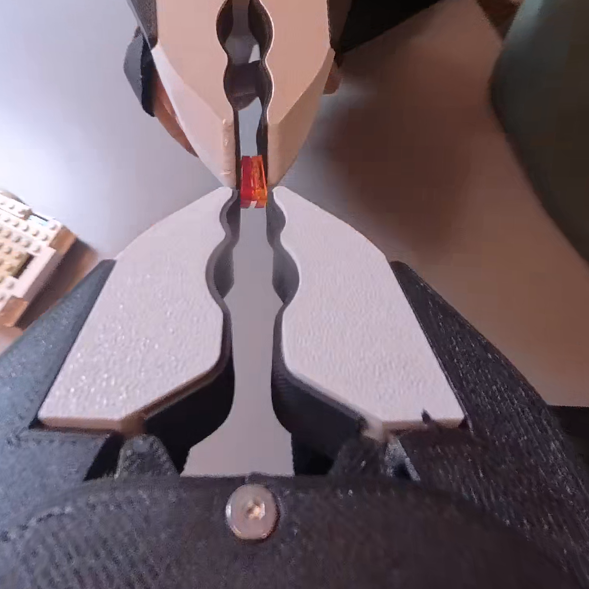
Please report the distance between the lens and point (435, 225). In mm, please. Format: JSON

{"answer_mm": 254}

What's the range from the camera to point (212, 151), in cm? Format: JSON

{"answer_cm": 13.2}

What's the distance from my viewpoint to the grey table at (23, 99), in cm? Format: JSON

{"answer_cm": 29.5}

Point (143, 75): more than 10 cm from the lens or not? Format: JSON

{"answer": true}

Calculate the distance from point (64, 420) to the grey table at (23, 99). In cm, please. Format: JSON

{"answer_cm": 34.0}

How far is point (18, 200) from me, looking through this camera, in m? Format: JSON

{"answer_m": 0.244}

